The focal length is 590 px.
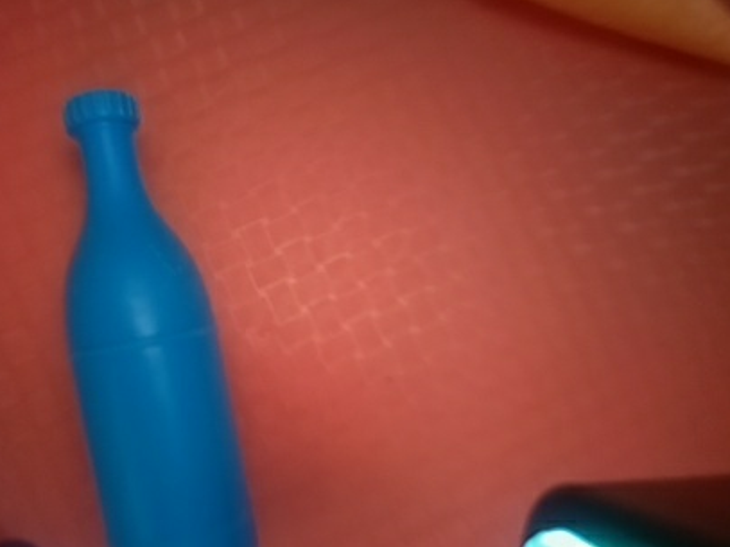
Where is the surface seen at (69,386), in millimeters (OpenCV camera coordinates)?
(-73, 27, 137)

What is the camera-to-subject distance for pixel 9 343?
0.135m

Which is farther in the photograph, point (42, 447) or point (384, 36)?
point (384, 36)

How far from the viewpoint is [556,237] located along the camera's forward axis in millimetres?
169

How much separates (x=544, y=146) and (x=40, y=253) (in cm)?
13.7

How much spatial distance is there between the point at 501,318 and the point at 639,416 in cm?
4.9

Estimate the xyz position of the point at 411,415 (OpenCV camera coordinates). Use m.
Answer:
(0.012, 0.037, 0.154)

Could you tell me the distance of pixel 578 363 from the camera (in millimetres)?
166

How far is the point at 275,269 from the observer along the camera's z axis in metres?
0.152

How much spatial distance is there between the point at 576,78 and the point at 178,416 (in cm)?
14.3

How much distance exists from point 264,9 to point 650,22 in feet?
0.341

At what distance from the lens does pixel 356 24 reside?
166 mm

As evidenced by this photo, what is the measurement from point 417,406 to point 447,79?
8.9cm

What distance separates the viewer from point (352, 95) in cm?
16.3

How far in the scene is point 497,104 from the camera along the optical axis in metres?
0.171

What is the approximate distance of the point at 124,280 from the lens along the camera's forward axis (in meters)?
0.118

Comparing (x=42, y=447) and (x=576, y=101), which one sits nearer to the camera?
(x=42, y=447)

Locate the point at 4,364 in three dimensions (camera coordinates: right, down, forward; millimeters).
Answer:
(-88, 22, 134)

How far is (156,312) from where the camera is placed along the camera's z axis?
118mm

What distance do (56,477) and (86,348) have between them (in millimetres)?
42
